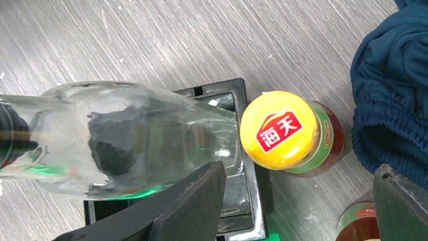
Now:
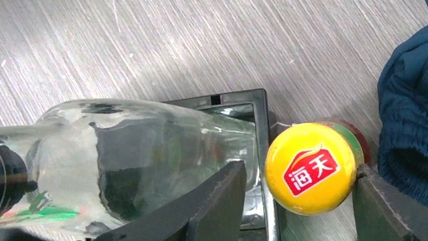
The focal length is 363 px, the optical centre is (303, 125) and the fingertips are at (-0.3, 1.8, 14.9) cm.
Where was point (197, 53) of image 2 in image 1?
[183, 54]
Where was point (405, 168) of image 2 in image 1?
[379, 147]
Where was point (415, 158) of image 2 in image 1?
[389, 137]
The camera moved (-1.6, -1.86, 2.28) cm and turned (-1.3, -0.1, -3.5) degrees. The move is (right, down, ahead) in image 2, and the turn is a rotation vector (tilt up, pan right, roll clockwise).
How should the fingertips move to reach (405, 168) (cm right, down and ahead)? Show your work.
Match in image 1: (379, 147)
Lens distortion: small
Without the rotation = (379, 147) rotated by (1.3, 0.1, 3.5) degrees = (378, 143)
Shift in x = 378 - 405 = -27 px
Pixels from centre = 378 - 303 = 75 px
Depth = (focal length * move right - pixels from centre * move ahead) / shift = (363 * (-1.6) - 75 * 2.28) / (-27) = (-580.8 - 171) / (-27) = -751.8 / (-27) = 27.8 cm
Right of the camera = (x - centre x) * depth / focal length = (405 - 303) * 27.8 / 363 = 7.8 cm
Down from the camera = (y - centre y) * depth / focal length = (168 - 125) * 27.8 / 363 = 3.3 cm
From the fingertips = (right, down, depth) - fingertips = (7.8, 3.3, 27.8) - (-0.3, 1.8, 14.9) = (8.1, 1.5, 12.9) cm
Would the fingertips close on that exact spot? no
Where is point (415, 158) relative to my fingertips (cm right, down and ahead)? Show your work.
Match in image 1: (389, 137)
Lens distortion: small
Without the rotation = (389, 137) rotated by (1.3, 0.1, 3.5) degrees = (389, 134)
Shift in x = 389 - 415 = -26 px
Pixels from centre = 389 - 303 = 86 px
Depth = (focal length * move right - pixels from centre * move ahead) / shift = (363 * (-1.6) - 86 * 2.28) / (-26) = (-580.8 - 196.08) / (-26) = -776.88 / (-26) = 29.9 cm
Right of the camera = (x - centre x) * depth / focal length = (415 - 303) * 29.9 / 363 = 9.2 cm
Down from the camera = (y - centre y) * depth / focal length = (158 - 125) * 29.9 / 363 = 2.7 cm
From the fingertips = (right, down, depth) - fingertips = (9.2, 2.7, 29.9) - (-0.3, 1.8, 14.9) = (9.5, 0.9, 15.0) cm
Would the fingertips close on that exact spot? no
